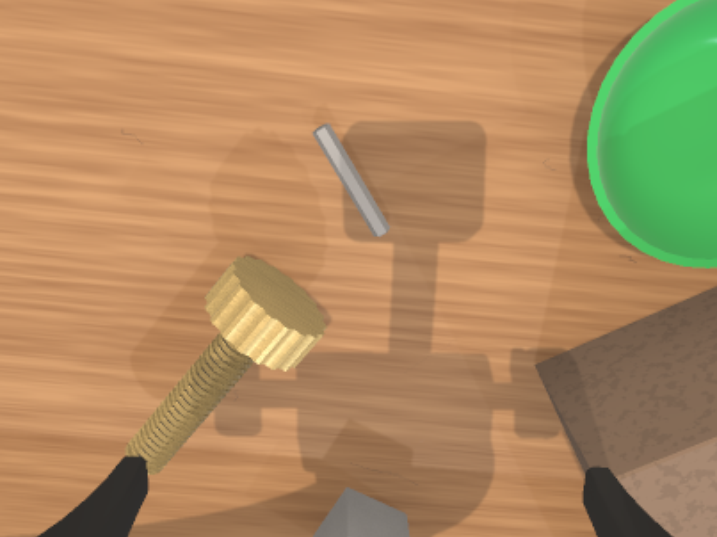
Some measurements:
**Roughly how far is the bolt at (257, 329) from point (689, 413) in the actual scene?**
0.130 meters

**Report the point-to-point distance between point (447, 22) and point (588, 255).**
0.095 meters

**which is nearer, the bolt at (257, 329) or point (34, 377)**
the bolt at (257, 329)

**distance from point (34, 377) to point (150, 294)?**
0.057 meters

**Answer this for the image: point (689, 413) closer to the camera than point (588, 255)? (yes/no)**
yes

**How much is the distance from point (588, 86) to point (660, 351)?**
0.092 meters

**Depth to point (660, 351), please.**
0.233 meters

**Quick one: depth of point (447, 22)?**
0.214 meters

